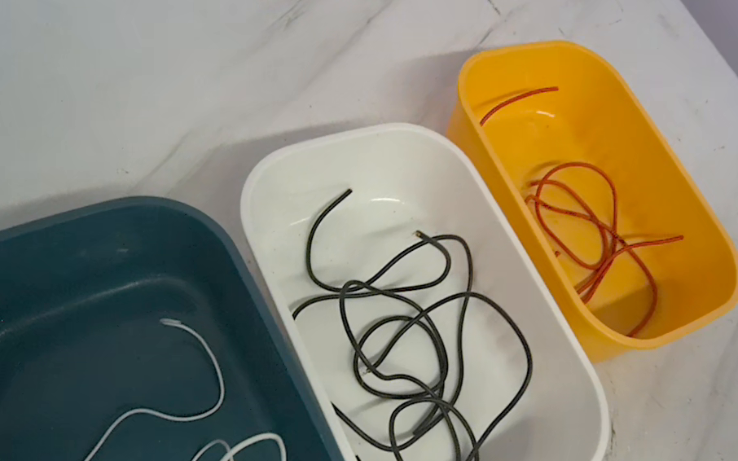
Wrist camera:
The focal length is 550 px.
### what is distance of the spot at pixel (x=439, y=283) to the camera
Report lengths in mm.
395 millimetres

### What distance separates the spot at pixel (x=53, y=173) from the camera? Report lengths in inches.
14.8 inches

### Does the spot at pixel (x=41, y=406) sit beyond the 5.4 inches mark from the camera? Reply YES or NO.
YES

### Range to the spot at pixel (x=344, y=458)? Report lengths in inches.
10.3 inches

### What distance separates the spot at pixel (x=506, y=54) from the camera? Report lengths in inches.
18.0 inches

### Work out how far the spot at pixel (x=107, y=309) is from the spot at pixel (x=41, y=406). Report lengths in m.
0.062 metres

